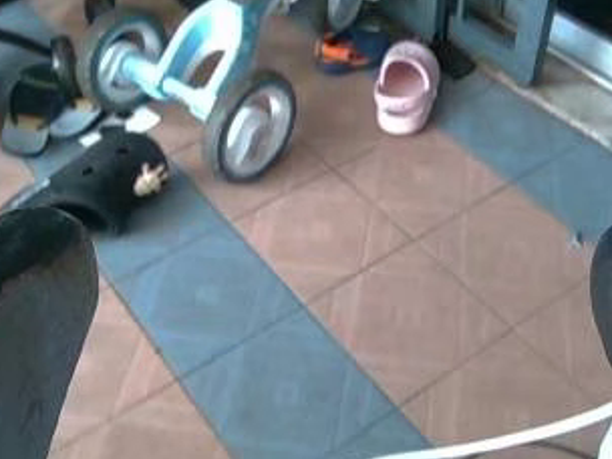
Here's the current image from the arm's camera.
The distance between the lens and the small pink shoe at (409, 69) is 1.35 meters.
In reality, the small pink shoe at (409, 69) is 0.10 meters wide.
